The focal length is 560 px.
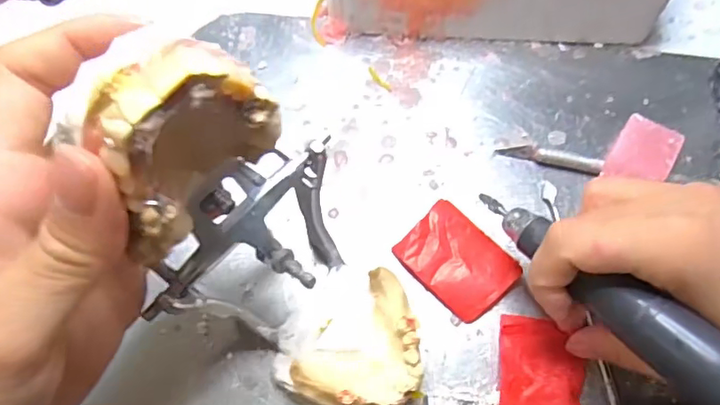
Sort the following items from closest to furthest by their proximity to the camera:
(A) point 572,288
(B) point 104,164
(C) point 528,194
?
(B) point 104,164 → (A) point 572,288 → (C) point 528,194

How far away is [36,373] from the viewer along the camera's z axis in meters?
0.141

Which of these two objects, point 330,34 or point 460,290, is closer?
point 460,290

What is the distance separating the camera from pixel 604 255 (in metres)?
0.198

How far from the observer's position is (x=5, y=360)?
0.436 feet

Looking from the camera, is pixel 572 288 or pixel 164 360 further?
pixel 164 360

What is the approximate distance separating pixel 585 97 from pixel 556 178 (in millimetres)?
60

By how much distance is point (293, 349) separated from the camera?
9.99 inches

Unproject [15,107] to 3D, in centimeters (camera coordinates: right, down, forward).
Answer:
(-9.4, -2.6, 15.8)

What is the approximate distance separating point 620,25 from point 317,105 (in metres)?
0.178

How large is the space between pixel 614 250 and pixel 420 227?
0.335ft

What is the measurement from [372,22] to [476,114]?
8.1 centimetres

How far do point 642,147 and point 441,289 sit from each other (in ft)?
0.441

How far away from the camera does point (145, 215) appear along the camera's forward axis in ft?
0.482

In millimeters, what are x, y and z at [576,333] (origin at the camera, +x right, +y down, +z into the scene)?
(100, 60, 253)

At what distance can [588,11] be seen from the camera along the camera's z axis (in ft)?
1.031

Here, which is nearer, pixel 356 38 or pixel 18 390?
pixel 18 390

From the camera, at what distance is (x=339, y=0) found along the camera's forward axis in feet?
1.064

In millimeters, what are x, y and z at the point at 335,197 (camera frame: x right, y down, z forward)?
(-13, -2, 295)

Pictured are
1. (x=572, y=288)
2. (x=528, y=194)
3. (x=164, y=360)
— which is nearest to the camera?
(x=572, y=288)

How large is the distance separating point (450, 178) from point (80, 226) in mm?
200

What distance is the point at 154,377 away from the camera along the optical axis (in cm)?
25.9

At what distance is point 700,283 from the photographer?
0.187 m
